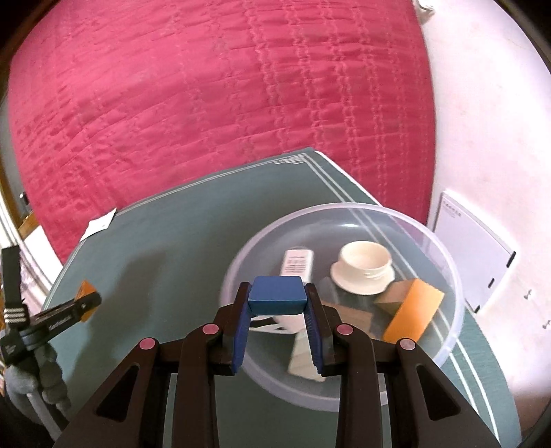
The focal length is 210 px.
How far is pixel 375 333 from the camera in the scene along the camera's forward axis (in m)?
0.154

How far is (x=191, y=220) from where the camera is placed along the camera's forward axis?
378mm

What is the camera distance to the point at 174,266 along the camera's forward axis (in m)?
0.284

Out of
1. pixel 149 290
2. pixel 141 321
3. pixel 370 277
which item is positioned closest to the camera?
pixel 370 277

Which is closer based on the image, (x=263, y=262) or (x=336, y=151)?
(x=263, y=262)

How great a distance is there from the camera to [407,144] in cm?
56.7

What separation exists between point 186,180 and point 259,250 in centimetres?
43.9

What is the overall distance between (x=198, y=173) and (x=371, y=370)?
60.3 centimetres

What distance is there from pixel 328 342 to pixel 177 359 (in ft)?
0.187

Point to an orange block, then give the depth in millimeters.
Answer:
[413, 312], 132 millimeters

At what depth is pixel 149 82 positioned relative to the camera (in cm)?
38.4

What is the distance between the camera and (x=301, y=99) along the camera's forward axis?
0.482 metres

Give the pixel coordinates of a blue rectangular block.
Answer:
(277,299)

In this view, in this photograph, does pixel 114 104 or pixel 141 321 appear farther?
pixel 114 104

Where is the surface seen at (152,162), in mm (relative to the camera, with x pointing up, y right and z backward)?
(203, -357, -514)

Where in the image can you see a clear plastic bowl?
(444, 255)

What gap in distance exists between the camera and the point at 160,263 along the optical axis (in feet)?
0.968

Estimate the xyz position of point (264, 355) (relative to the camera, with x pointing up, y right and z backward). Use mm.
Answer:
(-106, -10, -162)

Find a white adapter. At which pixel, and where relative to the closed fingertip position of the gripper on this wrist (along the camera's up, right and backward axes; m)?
[298,262], offset (0.007, 0.021, -0.083)

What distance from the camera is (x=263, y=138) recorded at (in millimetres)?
534

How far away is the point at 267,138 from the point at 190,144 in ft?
0.691

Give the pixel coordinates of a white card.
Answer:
[471, 255]
